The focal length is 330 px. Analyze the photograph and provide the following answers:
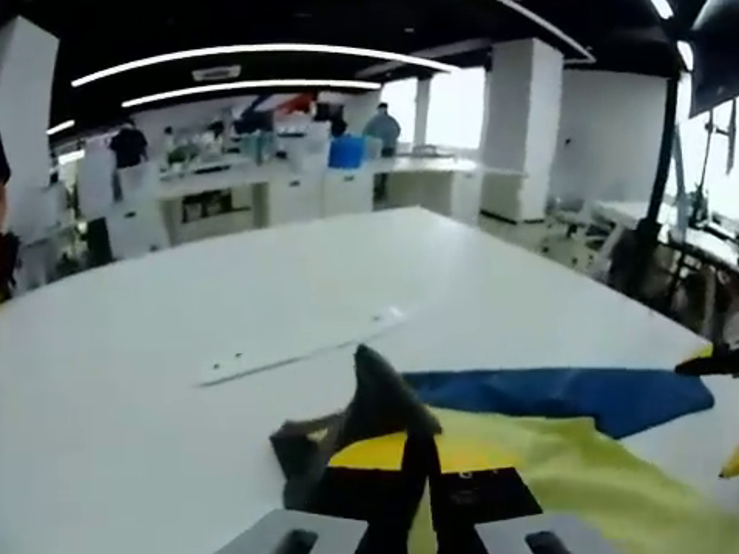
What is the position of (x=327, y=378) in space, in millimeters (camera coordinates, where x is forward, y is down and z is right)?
(355, 113, -49)

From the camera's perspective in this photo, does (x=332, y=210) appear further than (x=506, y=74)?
No

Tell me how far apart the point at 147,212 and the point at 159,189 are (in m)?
0.34

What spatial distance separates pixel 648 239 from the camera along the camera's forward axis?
1.866 ft

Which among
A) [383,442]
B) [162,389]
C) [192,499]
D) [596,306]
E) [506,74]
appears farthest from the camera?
[506,74]

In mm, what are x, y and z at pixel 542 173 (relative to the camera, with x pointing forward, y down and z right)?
(3714, -1399, 2209)

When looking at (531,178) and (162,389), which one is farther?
(531,178)

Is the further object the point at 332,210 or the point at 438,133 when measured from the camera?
the point at 438,133

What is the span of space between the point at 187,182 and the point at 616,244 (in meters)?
3.12

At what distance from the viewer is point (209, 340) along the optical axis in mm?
418

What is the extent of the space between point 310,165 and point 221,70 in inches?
177.99

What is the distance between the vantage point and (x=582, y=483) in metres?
0.19

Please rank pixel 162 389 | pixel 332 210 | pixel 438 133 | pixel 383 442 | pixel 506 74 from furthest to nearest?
pixel 438 133, pixel 506 74, pixel 332 210, pixel 162 389, pixel 383 442

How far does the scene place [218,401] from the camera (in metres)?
0.32

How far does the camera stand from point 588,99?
3408mm

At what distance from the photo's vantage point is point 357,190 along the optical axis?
7.779ft

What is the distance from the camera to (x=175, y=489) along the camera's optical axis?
0.21 metres

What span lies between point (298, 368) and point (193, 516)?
0.706 feet

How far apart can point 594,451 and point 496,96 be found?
4700 mm

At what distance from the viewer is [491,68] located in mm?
3936

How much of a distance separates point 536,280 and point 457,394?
38.3 centimetres

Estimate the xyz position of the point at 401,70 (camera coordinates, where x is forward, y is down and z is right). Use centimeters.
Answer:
(551.8, -407.9, 48.7)

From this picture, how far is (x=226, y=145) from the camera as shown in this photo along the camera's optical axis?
5.21m
